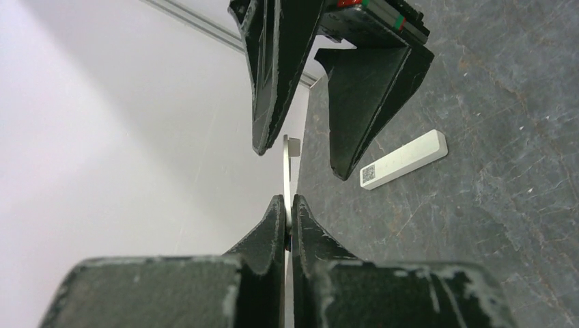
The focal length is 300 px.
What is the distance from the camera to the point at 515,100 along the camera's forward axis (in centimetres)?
33.5

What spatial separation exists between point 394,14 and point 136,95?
0.633 m

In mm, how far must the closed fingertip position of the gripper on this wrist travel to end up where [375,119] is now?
63

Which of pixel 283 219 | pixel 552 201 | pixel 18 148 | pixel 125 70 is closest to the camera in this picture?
pixel 283 219

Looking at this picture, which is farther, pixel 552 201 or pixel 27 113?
pixel 27 113

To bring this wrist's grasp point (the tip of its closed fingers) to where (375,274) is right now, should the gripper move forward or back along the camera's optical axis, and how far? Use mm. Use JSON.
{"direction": "back", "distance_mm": 116}

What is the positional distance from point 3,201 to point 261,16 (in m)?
0.560

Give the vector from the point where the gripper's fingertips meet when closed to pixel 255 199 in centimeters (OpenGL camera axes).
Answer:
(-9.0, -6.4, -54.8)

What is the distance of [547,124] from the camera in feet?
0.982

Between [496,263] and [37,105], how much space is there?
2.463 feet

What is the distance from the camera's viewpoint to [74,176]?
53.0 centimetres

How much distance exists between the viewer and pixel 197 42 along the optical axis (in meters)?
0.759

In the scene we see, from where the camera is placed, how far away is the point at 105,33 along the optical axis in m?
0.645

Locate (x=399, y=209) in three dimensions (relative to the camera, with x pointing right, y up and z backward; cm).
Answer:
(15.4, -6.5, -42.9)

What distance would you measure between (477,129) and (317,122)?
1.395 feet

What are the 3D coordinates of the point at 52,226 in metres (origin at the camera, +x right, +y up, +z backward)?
(-0.407, -0.104, -0.492)

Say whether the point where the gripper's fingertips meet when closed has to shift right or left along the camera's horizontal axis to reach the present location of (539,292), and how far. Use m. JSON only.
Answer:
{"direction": "right", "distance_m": 0.220}

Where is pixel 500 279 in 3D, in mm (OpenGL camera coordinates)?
(204, -113, -289)

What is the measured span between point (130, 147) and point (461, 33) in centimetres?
62.5

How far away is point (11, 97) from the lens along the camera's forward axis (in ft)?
1.718

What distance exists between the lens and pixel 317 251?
0.079 meters

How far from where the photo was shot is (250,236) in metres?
0.094

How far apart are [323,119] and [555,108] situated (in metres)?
0.477

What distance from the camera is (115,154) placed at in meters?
0.576

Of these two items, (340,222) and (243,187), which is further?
(243,187)

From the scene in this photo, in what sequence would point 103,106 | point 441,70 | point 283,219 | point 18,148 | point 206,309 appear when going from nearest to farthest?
1. point 206,309
2. point 283,219
3. point 441,70
4. point 18,148
5. point 103,106

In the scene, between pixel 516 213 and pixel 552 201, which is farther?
pixel 516 213
